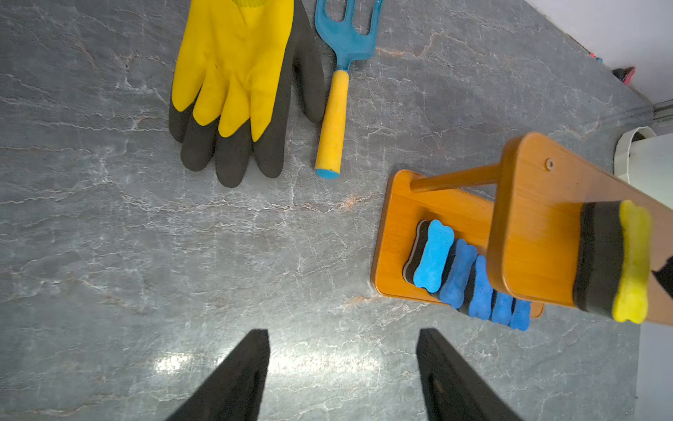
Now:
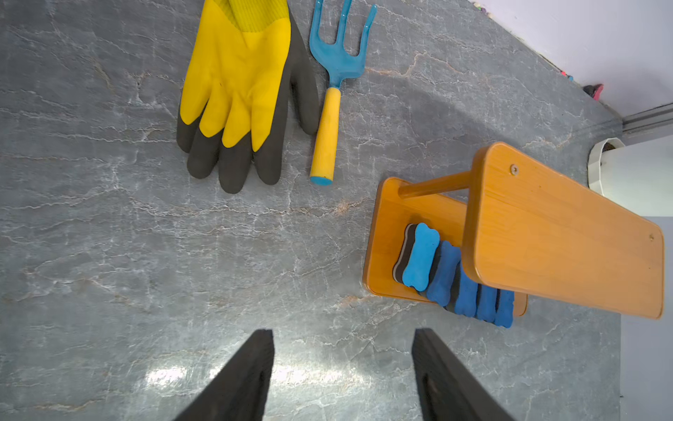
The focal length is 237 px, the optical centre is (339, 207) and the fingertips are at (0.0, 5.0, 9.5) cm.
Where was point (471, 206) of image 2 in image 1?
[499, 206]
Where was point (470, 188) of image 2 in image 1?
[497, 184]
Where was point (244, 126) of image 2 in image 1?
[243, 114]
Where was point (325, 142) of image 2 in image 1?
[331, 131]
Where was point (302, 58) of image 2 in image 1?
[307, 37]
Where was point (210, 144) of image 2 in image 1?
[205, 133]
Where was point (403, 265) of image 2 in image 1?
[415, 265]
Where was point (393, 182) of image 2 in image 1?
[404, 175]
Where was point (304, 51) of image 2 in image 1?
[309, 29]
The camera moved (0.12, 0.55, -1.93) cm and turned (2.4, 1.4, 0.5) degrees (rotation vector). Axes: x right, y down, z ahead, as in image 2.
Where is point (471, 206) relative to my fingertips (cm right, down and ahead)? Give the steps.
Match in image 1: (499, 206)
Lens distortion: small
Corrected for the turn = (499, 206) rotated by (-2.4, -1.4, -0.5) degrees = (491, 215)
Disparity in x = 491 - 471 = 20 px
Pixels from centre = 491 - 339 = 152 px
Depth = (focal length * move right - pixels from centre * move ahead) / disparity = (237 * 0.12 - 152 * (-1.93)) / 20 = (28.44 - (-293.36)) / 20 = 321.8 / 20 = 16.1 cm
Right of the camera = (x - centre x) * depth / focal length = (471 - 339) * 16.1 / 237 = 9.0 cm
Down from the camera = (y - centre y) * depth / focal length = (206 - 207) * 16.1 / 237 = -0.1 cm
Offset = (right, down, depth) - fingertips = (9.0, -0.1, 16.1) - (0.0, 5.0, 9.5) = (9.0, -5.1, 6.6) cm
If I closed now, would that point be between the fingertips? no
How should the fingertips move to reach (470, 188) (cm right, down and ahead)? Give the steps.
Match in image 1: (497, 184)
Lens distortion: small
Corrected for the turn = (497, 184) rotated by (-2.4, -1.4, -0.5) degrees = (488, 193)
Disparity in x = 488 - 470 = 18 px
Pixels from centre = 488 - 339 = 149 px
Depth = (focal length * move right - pixels from centre * move ahead) / disparity = (237 * 0.12 - 149 * (-1.93)) / 18 = (28.44 - (-287.57)) / 18 = 316.01 / 18 = 17.6 cm
Right of the camera = (x - centre x) * depth / focal length = (470 - 339) * 17.6 / 237 = 9.7 cm
Down from the camera = (y - centre y) * depth / focal length = (188 - 207) * 17.6 / 237 = -1.4 cm
Offset = (right, down, depth) - fingertips = (9.7, -1.4, 17.6) - (0.0, 5.0, 9.5) = (9.7, -6.4, 8.1) cm
If I closed now, would that point be between the fingertips? no
